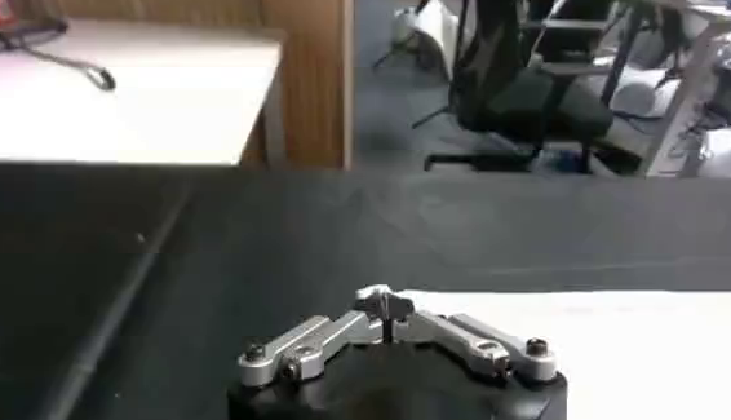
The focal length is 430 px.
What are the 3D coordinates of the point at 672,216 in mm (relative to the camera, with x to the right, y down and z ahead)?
(288, 6, 399)

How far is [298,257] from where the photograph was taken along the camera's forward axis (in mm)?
336

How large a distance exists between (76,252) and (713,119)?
3.437 metres

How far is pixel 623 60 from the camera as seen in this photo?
2.299 metres

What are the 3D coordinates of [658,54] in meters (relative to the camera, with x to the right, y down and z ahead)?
(1.932, -1.023, 2.781)

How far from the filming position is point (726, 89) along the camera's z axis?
2.787 metres

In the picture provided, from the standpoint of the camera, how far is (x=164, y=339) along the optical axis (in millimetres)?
271

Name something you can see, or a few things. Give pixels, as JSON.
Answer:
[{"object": "T-shirt", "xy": [624, 353]}]

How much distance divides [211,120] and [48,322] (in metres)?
0.343

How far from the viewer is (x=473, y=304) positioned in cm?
30.4

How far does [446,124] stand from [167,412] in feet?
8.189

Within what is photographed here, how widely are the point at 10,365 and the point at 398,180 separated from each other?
0.325m

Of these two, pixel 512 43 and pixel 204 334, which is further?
pixel 512 43

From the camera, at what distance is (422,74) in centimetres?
329.5

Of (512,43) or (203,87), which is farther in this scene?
(512,43)

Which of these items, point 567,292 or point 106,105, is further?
point 106,105

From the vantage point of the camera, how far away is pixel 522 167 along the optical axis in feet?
7.118

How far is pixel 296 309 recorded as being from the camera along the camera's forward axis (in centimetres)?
29.4
